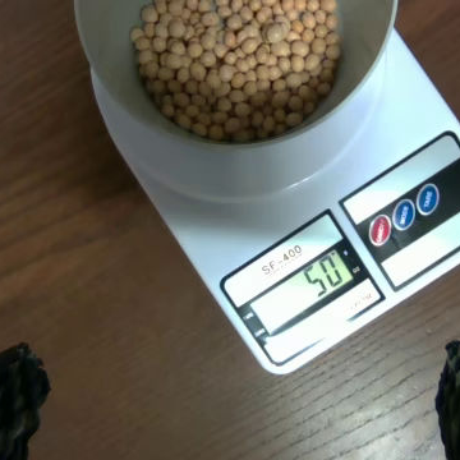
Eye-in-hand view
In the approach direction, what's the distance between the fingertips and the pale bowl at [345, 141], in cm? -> 12.1
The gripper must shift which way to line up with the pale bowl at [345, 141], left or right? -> right
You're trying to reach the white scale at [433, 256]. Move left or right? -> right
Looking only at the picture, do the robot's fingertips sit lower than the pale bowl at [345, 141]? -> yes
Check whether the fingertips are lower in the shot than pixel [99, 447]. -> no
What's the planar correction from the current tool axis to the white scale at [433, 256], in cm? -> right 9.8 and down 3.3
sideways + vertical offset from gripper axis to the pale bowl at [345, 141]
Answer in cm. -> right 4.8 and up 2.4
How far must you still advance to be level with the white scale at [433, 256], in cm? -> 11.4
